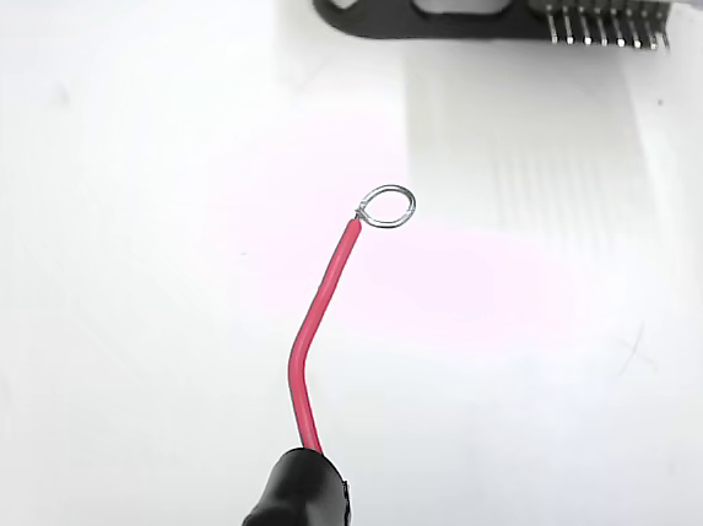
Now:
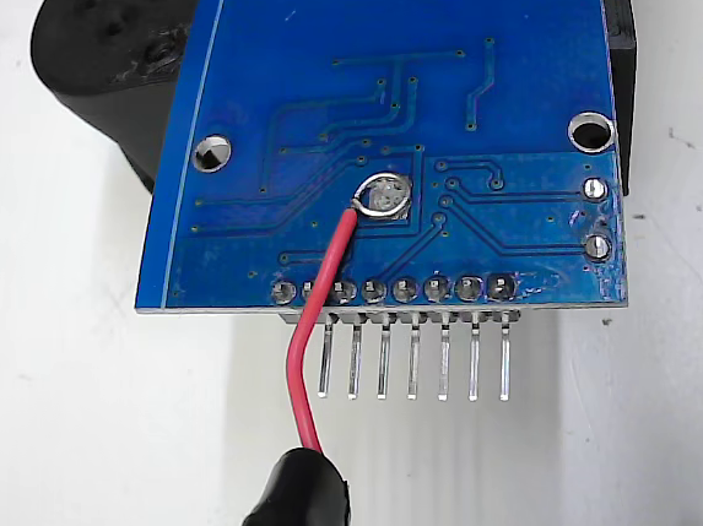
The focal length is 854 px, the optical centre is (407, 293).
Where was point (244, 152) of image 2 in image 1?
out of view
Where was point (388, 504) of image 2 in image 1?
[541, 204]
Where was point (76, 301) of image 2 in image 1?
[266, 92]
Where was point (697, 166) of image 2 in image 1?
[698, 41]
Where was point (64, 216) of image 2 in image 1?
[245, 42]
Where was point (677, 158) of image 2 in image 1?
[686, 37]
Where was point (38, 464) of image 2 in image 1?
[235, 200]
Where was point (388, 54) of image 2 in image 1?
out of view
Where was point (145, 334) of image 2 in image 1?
[335, 110]
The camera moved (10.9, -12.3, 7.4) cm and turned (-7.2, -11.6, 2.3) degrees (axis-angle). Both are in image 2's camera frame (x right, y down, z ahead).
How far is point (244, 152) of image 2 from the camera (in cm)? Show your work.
Match in image 1: out of view, so can't triangulate
Estimated depth ≈ 15.7 cm
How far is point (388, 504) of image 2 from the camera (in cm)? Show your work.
Match in image 1: (541, 204)
Lens distortion: too large to triangulate
Estimated depth ≈ 20.3 cm
